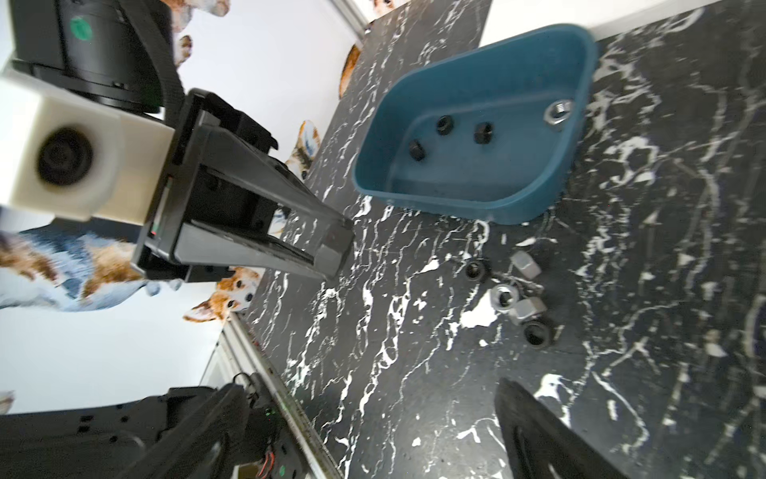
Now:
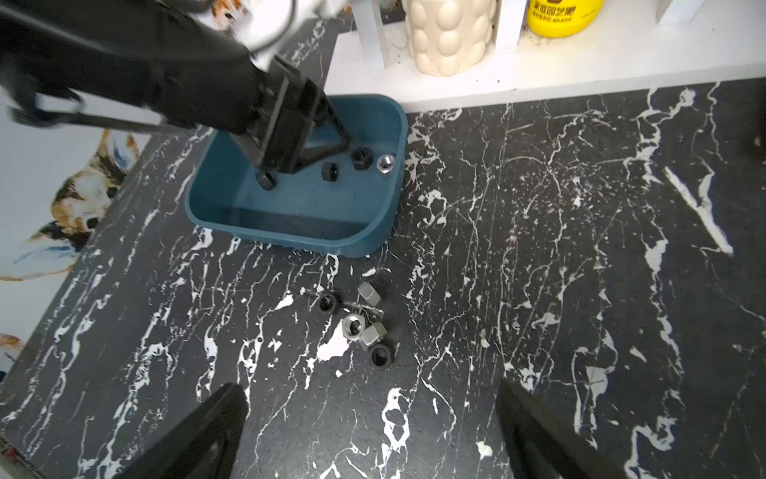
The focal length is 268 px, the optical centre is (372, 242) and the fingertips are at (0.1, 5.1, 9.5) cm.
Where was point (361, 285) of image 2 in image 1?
[515, 255]
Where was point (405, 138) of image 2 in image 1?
[590, 75]
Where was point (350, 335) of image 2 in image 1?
[499, 306]
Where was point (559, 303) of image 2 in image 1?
out of view
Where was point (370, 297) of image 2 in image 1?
[526, 269]
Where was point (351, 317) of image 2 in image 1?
[501, 287]
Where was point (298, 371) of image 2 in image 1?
[441, 332]
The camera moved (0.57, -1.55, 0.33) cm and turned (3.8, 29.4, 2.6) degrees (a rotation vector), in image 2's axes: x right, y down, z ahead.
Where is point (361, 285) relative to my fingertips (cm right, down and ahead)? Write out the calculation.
In image 1: (515, 255)
Lens distortion: small, but non-square pixels can throw off triangulation
Depth by eye ≈ 25.7 cm
Right of the camera ≈ -1.0 cm
Down from the camera ≈ 3.8 cm
From the fingertips = (right, down, depth) − fingertips = (-1.0, 3.8, 25.7) − (0.1, 5.1, 9.5) = (-1.1, -1.3, 16.2) cm
Between the fingers? no
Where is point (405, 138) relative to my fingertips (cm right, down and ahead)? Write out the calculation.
In image 1: (590, 75)
Lens distortion: small, but non-square pixels can throw off triangulation
Depth by eye ≈ 25.1 cm
Right of the camera ≈ 3.1 cm
Down from the camera ≈ -9.1 cm
From the fingertips = (right, down, depth) − fingertips = (3.1, -9.1, 25.1) − (0.1, 5.1, 9.5) = (3.0, -14.2, 15.6) cm
Between the fingers? no
